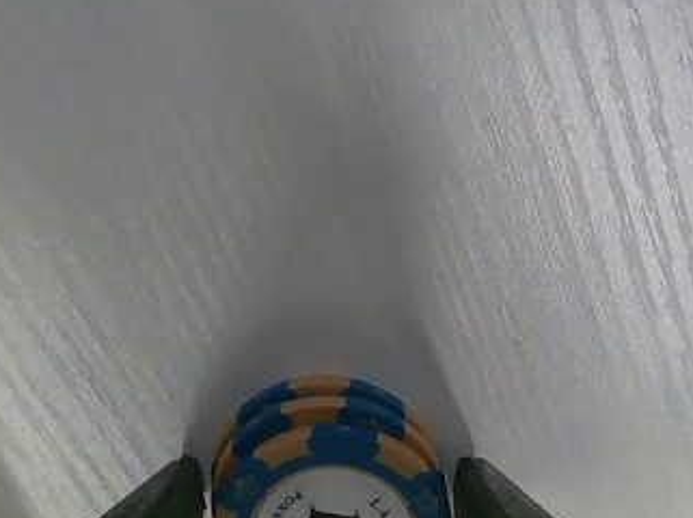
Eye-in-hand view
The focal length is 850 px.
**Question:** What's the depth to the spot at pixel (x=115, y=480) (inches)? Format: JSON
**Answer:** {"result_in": 6}

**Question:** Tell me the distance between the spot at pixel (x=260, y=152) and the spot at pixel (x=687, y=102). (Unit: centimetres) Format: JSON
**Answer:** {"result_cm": 6}

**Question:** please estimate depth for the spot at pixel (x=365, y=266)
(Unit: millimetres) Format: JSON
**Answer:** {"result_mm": 132}

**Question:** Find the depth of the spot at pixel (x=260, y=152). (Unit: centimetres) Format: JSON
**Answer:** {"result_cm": 13}

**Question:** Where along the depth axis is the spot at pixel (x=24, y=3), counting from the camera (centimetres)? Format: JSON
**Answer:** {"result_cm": 12}

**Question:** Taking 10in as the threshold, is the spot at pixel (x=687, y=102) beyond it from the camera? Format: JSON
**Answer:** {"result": false}

